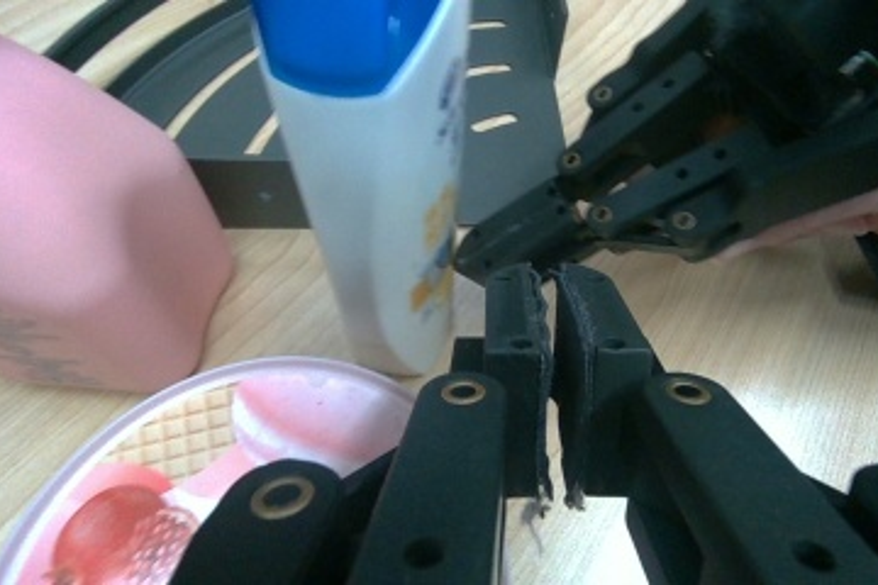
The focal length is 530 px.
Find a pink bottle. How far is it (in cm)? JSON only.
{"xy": [106, 262], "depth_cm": 13.3}
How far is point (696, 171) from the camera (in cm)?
13.8
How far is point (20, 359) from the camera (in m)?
0.154
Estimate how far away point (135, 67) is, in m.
0.254
